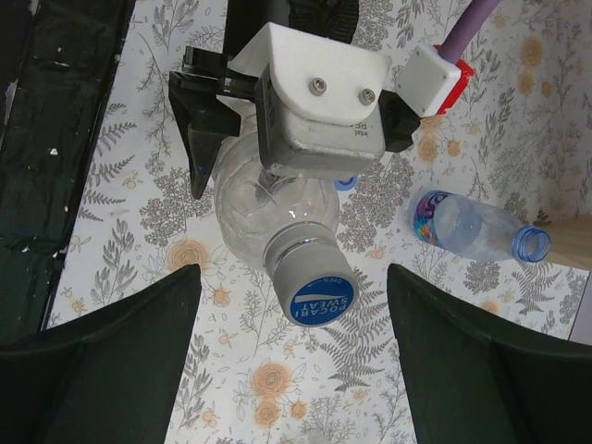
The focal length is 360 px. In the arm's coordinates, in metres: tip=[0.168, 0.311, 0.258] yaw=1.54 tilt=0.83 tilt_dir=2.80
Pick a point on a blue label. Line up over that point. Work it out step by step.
Blue label: pixel (321, 301)
Spot straight below the gripper: (292, 272)
Offset right in the image: about 0.004 m
Offset up in the image: about -0.007 m
Image right, in the arm's axes = (cos(yaw), sin(yaw)) = (cos(1.54), sin(1.54)) = (0.031, 1.000)
Image up, in the arm's axes = (-sin(yaw), cos(yaw)) = (-1.000, 0.031)
Move = offset right * image right + offset up * image up = 0.004 * (0.031, 1.000) + (-0.007) * (-1.000, 0.031) = (0.007, 0.004) m
Target = tip + move = (0.168, 0.311) + (0.007, 0.004) = (0.175, 0.315) m
Distance to move = sqrt(0.007^2 + 0.004^2) = 0.008 m
Lined up before the move (within 0.02 m)? 0.008 < 0.02, so yes
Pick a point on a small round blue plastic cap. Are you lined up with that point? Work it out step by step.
Small round blue plastic cap: pixel (531, 242)
Spot straight below the gripper: (292, 272)
Offset right in the image: about 0.238 m
Offset up in the image: about -0.008 m, after correcting for the viewing angle (in raw pixels, the point is above the landing spot)
Image right, in the arm's axes = (cos(yaw), sin(yaw)) = (cos(1.54), sin(1.54)) = (0.031, 1.000)
Image up, in the arm's axes = (-sin(yaw), cos(yaw)) = (-1.000, 0.031)
Move = offset right * image right + offset up * image up = 0.238 * (0.031, 1.000) + (-0.008) * (-1.000, 0.031) = (0.015, 0.238) m
Target = tip + move = (0.168, 0.311) + (0.015, 0.238) = (0.183, 0.549) m
Distance to move = sqrt(0.015^2 + 0.238^2) = 0.238 m
Lined up (within 0.02 m)? 0.238 >= 0.02, so no
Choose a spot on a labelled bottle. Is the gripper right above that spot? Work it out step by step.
Labelled bottle: pixel (475, 230)
Spot straight below the gripper: (292, 272)
Offset right in the image: about 0.223 m
Offset up in the image: about -0.001 m
Image right, in the arm's axes = (cos(yaw), sin(yaw)) = (cos(1.54), sin(1.54)) = (0.031, 1.000)
Image up, in the arm's axes = (-sin(yaw), cos(yaw)) = (-1.000, 0.031)
Move = offset right * image right + offset up * image up = 0.223 * (0.031, 1.000) + (-0.001) * (-1.000, 0.031) = (0.008, 0.223) m
Target = tip + move = (0.168, 0.311) + (0.008, 0.223) = (0.176, 0.534) m
Distance to move = sqrt(0.008^2 + 0.223^2) = 0.223 m
Lined up (within 0.02 m)? 0.223 >= 0.02, so no
